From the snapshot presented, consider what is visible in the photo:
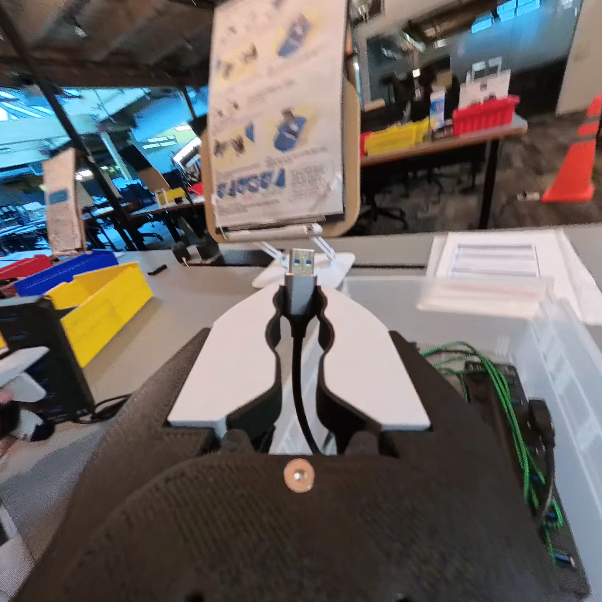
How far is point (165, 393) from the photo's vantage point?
0.07 meters

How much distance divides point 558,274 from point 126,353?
77.5cm

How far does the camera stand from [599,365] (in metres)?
0.17

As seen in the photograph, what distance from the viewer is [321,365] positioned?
0.271ft

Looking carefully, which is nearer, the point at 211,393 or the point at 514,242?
the point at 211,393

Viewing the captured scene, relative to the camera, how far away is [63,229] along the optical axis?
1.19m

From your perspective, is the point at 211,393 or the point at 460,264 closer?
the point at 211,393

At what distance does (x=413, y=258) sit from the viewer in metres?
0.54

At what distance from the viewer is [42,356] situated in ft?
0.97

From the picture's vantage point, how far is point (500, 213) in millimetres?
2206

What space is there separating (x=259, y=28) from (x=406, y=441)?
2.192ft

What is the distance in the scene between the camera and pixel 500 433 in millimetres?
216

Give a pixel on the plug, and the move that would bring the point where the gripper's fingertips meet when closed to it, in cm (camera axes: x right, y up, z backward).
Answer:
(301, 264), offset (0.1, 1.1, 2.0)

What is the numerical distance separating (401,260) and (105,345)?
2.213 feet

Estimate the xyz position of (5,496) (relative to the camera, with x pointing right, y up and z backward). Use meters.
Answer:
(-0.368, -0.243, -0.314)

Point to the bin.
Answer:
(553, 374)

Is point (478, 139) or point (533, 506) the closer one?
point (533, 506)

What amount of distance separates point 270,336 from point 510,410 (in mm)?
242

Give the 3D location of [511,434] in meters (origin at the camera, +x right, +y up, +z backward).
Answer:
(0.177, -0.112, -0.212)
